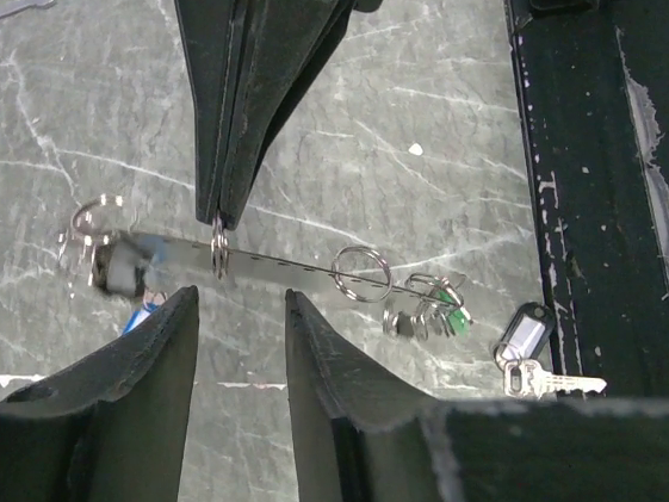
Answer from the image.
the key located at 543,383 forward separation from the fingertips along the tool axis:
5 cm.
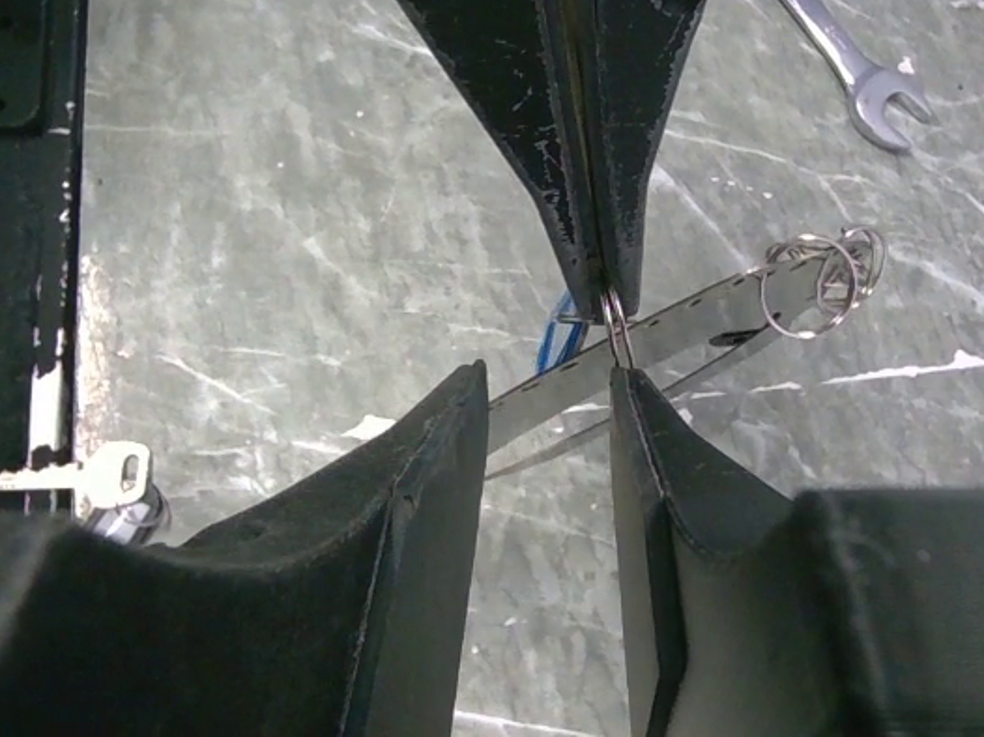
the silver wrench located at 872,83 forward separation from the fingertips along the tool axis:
30 cm.
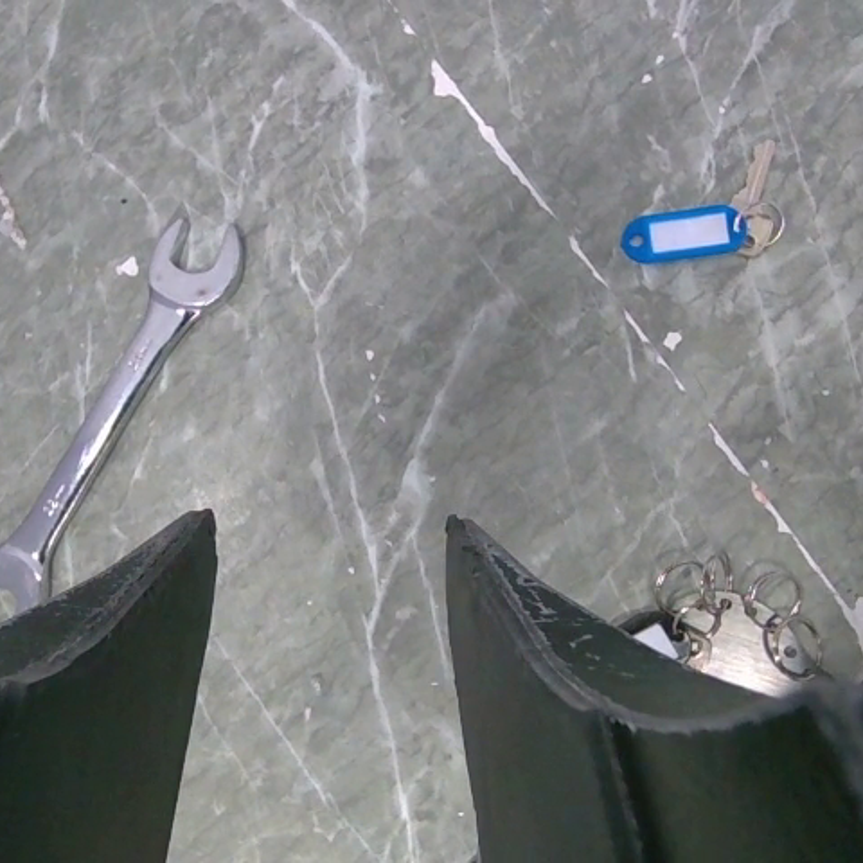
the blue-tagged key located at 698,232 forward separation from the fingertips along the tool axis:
19 cm.
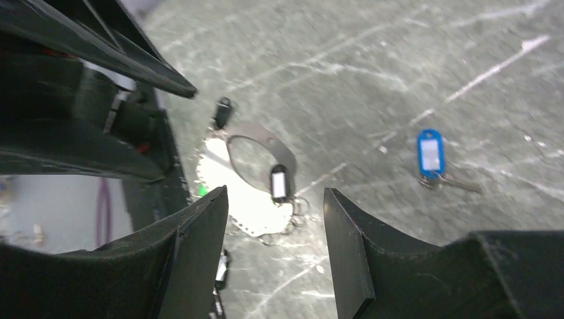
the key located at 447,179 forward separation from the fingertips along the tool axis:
8 cm.
